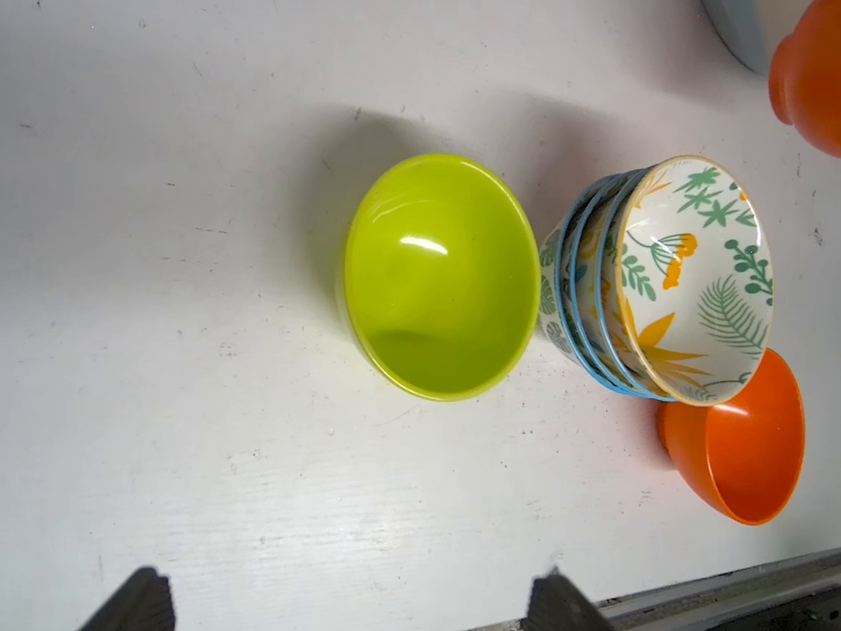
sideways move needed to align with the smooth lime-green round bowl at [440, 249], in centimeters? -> Right 4.7 centimeters.
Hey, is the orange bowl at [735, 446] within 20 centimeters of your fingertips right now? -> No.
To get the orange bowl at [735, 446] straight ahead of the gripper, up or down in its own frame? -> Down.
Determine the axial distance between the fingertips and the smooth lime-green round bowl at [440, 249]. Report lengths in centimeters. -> 20.2 centimeters.
